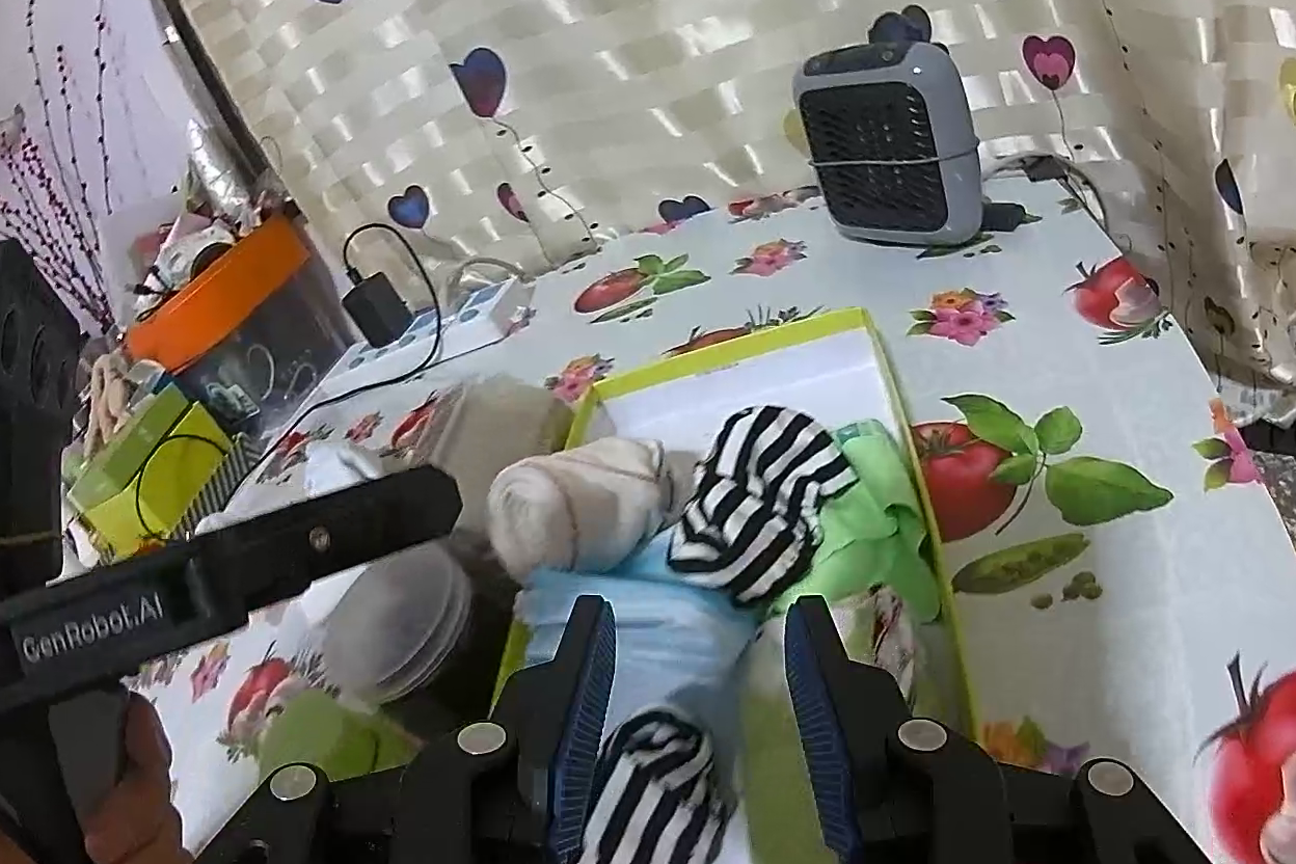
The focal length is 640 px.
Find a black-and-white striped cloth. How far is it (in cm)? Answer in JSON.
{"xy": [747, 534], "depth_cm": 19.5}
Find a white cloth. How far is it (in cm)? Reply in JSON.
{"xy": [562, 510], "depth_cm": 21.9}
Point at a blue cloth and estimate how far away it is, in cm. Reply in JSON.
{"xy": [683, 641], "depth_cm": 18.7}
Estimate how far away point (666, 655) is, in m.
0.19
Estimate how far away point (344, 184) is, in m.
0.57
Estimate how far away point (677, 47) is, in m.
0.45
